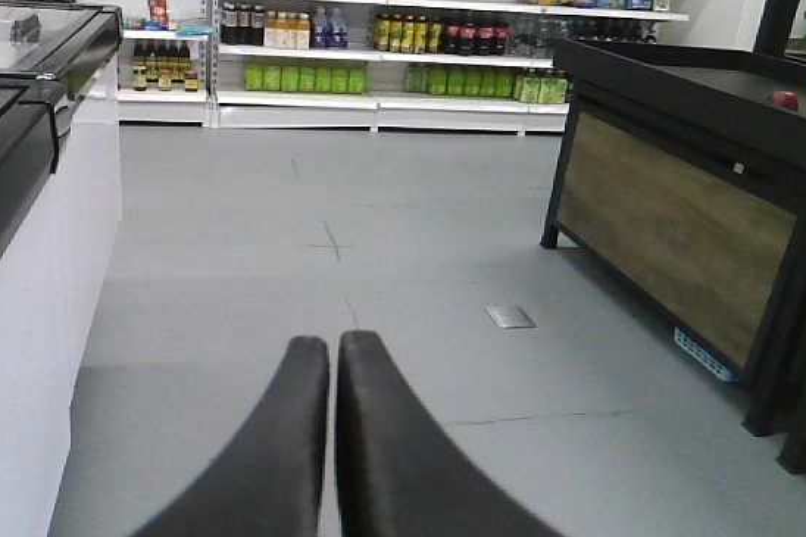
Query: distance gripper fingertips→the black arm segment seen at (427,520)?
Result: 5.4 centimeters
